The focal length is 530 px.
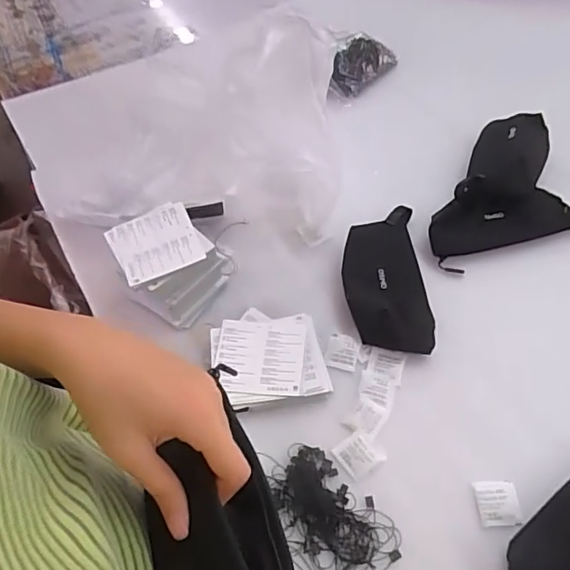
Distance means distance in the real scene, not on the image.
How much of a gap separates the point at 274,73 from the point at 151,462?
54.6cm

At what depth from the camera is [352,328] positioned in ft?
2.096

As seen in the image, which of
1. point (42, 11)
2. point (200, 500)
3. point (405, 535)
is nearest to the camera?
point (200, 500)

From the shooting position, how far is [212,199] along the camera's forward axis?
683 mm

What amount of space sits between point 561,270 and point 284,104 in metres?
0.429

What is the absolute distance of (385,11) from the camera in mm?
1160

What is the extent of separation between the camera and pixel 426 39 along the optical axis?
1181 millimetres

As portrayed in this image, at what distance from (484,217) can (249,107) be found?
0.350m

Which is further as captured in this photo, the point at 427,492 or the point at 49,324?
the point at 427,492

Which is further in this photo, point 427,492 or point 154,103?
point 154,103

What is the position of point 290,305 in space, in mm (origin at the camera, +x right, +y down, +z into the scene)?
(7, 26, 665)

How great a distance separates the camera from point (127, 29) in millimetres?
1149

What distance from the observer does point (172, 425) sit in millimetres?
292

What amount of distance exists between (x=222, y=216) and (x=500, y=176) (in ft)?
1.262

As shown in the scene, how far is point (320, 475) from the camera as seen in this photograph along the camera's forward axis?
1.763ft

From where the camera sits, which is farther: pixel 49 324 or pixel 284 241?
pixel 284 241

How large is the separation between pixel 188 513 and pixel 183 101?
0.601 metres

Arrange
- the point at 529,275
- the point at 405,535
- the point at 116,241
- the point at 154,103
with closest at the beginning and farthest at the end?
the point at 405,535, the point at 116,241, the point at 529,275, the point at 154,103

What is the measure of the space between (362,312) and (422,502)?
0.219 m

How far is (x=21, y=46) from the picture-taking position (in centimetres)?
107.5

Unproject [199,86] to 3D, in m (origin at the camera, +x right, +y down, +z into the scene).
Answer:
(-0.126, -0.291, 0.776)

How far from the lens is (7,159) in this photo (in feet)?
6.880

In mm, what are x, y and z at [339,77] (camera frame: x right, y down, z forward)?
(91, -345, 879)
